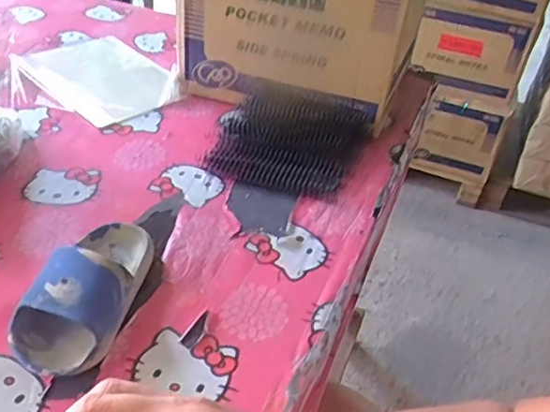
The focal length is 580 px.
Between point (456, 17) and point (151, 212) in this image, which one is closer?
point (151, 212)

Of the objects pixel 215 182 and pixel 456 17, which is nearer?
pixel 215 182

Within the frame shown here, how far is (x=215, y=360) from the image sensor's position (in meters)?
0.487

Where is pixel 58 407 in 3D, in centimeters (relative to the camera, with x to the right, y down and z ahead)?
(-16.6, 15.5, 43.7)

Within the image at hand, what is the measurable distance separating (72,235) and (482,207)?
1.789 meters

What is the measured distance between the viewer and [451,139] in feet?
6.600

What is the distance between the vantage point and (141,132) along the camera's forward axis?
76.6 cm

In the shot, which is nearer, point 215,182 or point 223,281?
point 223,281

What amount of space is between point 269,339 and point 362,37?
1.376 feet

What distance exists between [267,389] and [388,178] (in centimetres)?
34.8

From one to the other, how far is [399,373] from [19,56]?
1193 mm

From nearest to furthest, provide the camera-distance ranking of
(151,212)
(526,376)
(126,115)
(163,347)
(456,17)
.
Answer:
(163,347) → (151,212) → (126,115) → (526,376) → (456,17)

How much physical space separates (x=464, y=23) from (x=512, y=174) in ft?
1.786

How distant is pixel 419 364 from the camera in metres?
1.594

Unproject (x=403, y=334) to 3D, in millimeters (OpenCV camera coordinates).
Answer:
(363, 366, 1662)

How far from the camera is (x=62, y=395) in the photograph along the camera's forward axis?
17.50 inches

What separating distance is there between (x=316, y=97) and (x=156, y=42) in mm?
360

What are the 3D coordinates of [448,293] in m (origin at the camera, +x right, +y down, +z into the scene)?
(0.530, 0.268, 1.799)

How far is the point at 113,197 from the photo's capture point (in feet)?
2.070

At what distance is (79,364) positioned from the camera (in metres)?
0.448

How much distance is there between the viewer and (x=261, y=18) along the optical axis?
0.772 meters

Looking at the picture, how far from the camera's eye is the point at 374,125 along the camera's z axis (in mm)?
777

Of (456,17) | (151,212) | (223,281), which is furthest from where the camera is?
(456,17)
